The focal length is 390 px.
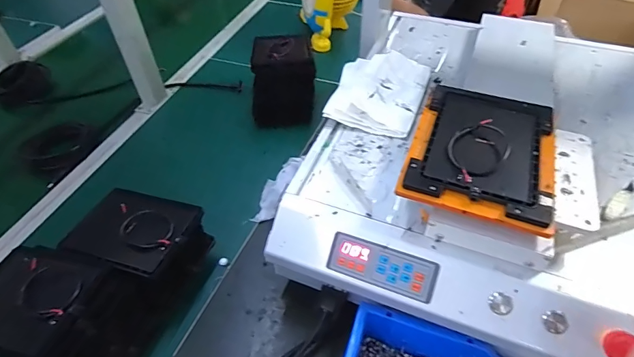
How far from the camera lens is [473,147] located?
1.440 feet

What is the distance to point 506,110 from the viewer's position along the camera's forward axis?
19.06 inches

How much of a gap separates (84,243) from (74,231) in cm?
2.8

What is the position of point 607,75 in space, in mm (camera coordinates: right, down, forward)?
(472, -168, 630)

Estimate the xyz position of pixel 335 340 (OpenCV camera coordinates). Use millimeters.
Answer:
(23, 205, 504)

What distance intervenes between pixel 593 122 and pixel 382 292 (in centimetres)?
40.0

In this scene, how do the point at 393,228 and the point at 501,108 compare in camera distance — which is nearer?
the point at 393,228

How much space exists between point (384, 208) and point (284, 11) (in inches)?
36.28

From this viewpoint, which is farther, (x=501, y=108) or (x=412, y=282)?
(x=501, y=108)

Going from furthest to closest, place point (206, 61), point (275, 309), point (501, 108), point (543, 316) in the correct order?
1. point (206, 61)
2. point (275, 309)
3. point (501, 108)
4. point (543, 316)

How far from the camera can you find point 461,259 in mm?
414

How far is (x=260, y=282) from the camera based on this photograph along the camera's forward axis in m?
0.568

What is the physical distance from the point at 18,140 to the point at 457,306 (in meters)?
0.883

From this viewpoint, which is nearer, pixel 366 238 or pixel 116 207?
pixel 366 238

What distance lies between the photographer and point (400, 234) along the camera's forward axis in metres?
0.432

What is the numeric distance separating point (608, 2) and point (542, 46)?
0.721 m

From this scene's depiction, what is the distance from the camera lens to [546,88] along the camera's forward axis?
1.846 ft

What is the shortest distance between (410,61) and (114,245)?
0.529m

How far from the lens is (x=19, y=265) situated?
1.635ft

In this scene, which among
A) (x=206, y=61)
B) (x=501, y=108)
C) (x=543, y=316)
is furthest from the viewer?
(x=206, y=61)

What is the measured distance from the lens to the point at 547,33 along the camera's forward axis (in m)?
0.670

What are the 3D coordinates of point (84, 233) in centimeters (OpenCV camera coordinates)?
(-32.7, 7.7, 56.0)

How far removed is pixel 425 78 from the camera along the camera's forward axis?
61.8 centimetres
